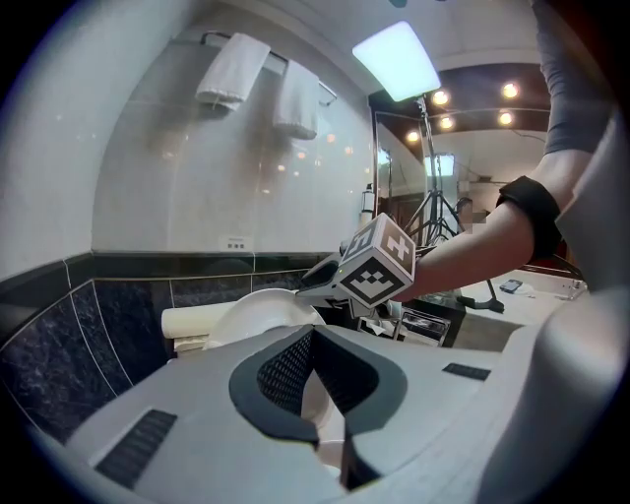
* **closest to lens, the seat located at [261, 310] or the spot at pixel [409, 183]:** The seat located at [261, 310]
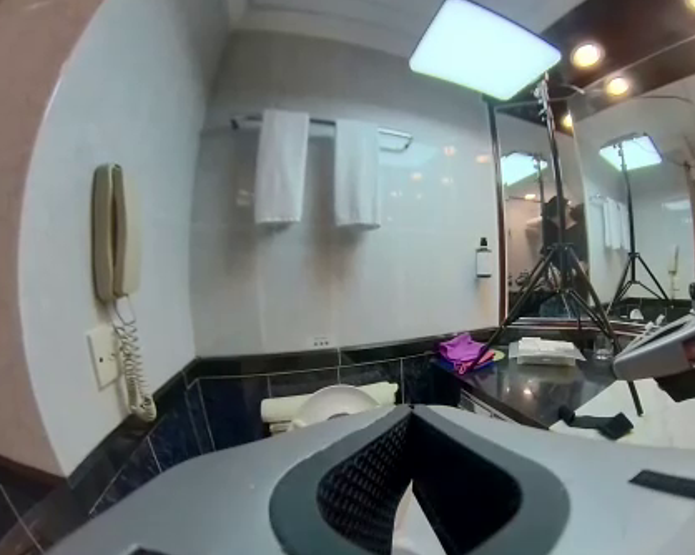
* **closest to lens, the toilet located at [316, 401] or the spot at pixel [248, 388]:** The toilet located at [316, 401]
